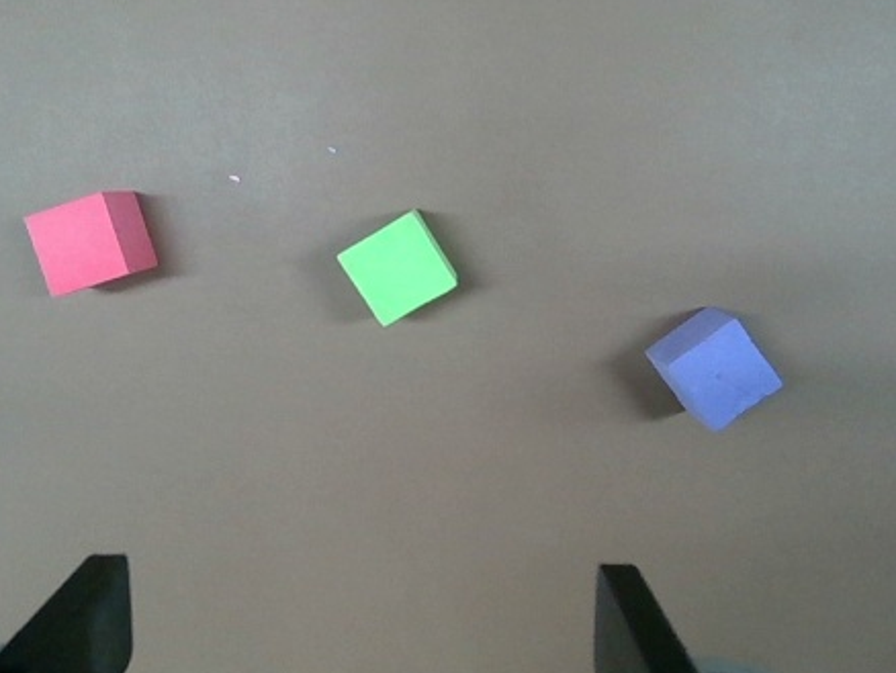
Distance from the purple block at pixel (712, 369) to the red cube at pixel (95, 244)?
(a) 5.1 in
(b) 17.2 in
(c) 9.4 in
b

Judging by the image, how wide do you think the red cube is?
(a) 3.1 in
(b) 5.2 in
a

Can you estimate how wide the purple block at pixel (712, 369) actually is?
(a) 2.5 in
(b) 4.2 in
a

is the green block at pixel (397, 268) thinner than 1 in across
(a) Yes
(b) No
b

